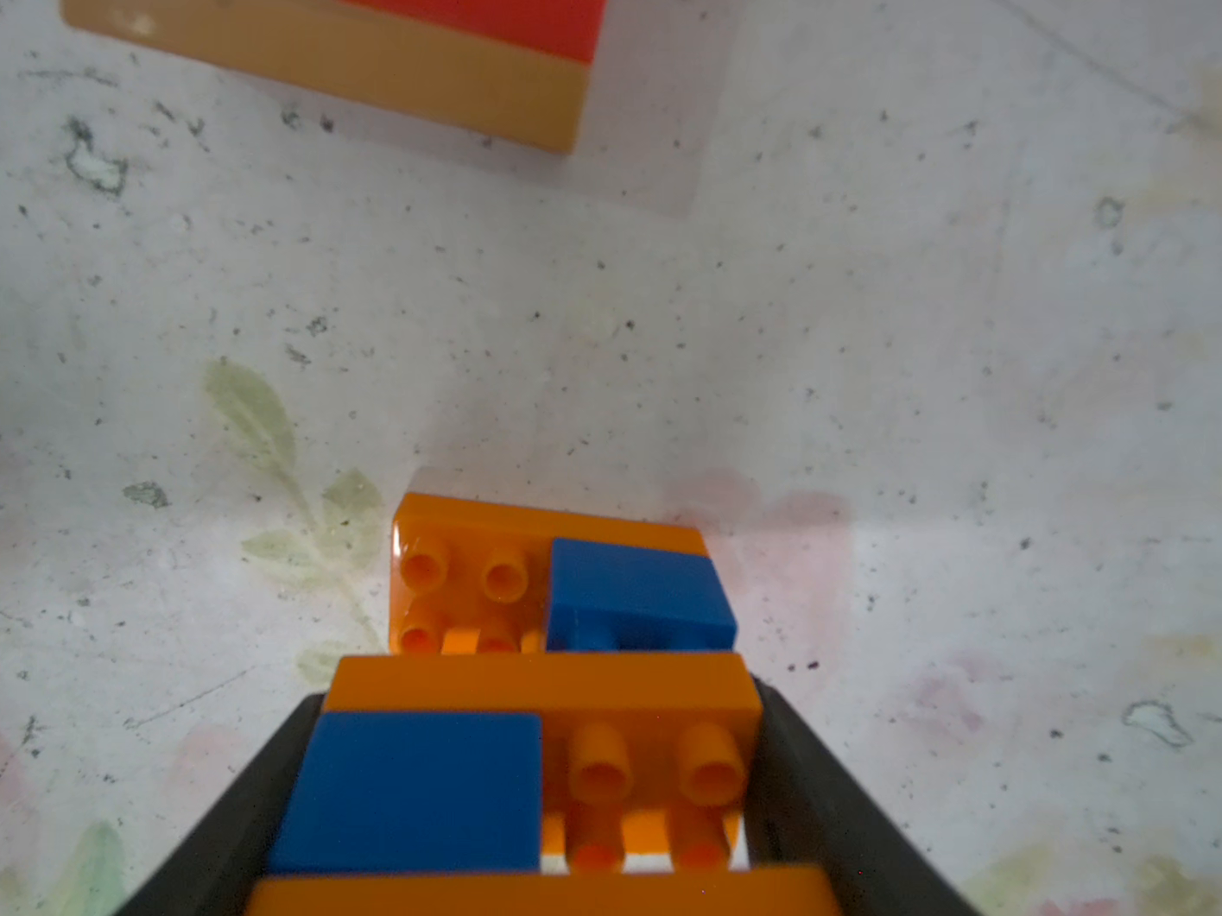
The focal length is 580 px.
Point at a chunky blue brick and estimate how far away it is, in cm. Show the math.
Position in the image: (415, 794)
Endpoints: (292, 792), (541, 792)
Span in pixels = 541 - 292 = 249 px
True span ≈ 3.1 cm
Depth = focal length * true span / span in pixels = 580 * 3.1 / 249 = 7.2 cm
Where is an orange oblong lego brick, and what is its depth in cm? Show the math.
Position in the image: (761, 884)
Endpoints: (253, 893), (832, 893)
Span in pixels = 832 - 253 = 579 px
True span ≈ 6.0 cm
Depth = focal length * true span / span in pixels = 580 * 6.0 / 579 = 6.0 cm
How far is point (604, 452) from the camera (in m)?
0.119
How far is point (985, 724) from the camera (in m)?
0.136
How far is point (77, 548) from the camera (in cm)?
13.4
